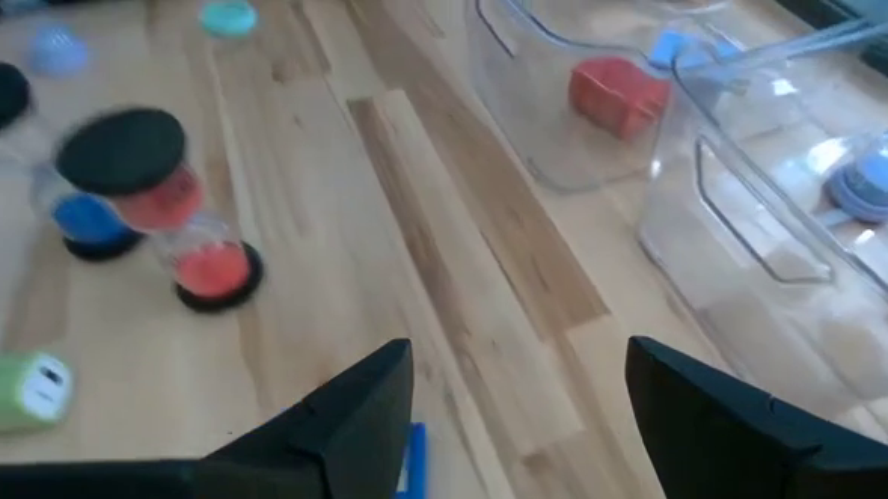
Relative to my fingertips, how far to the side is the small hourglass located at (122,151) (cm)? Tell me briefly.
That's 15.2 cm to the left.
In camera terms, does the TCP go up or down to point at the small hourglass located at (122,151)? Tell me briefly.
Move up in the image.
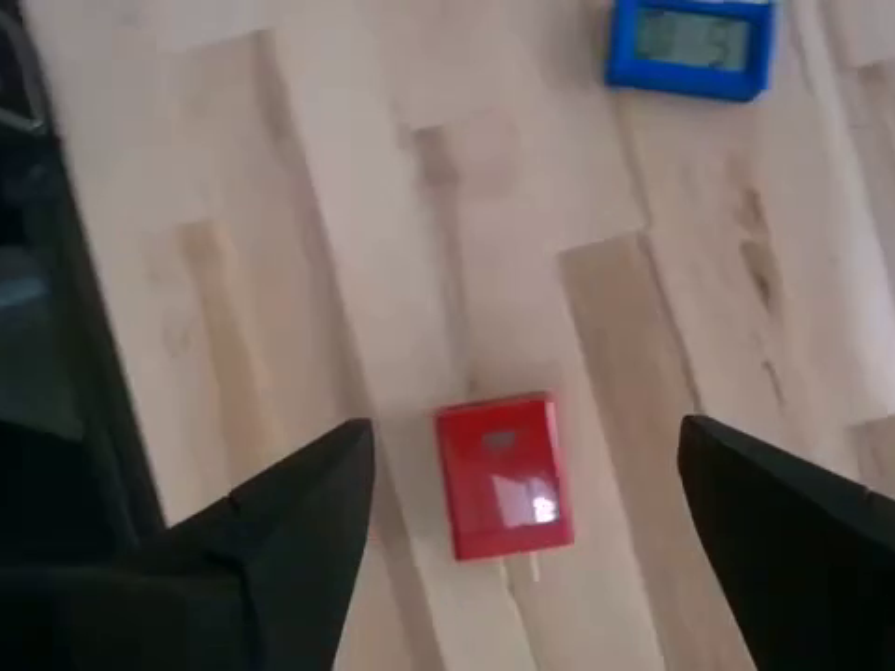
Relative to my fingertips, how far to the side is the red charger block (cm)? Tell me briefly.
That's 0.5 cm to the left.
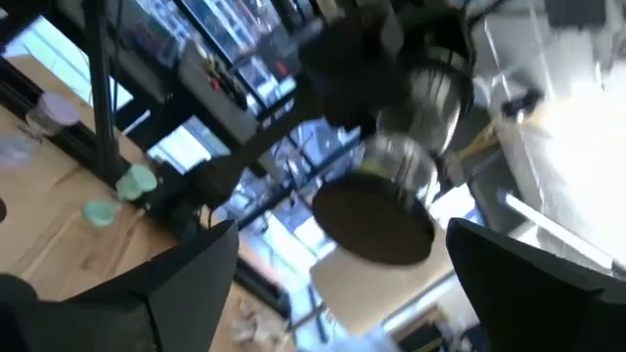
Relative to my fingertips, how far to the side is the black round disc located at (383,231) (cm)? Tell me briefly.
That's 1.1 cm to the right.
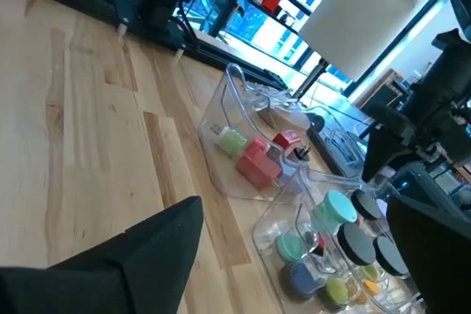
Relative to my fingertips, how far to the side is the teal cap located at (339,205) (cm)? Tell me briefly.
That's 6.2 cm to the right.
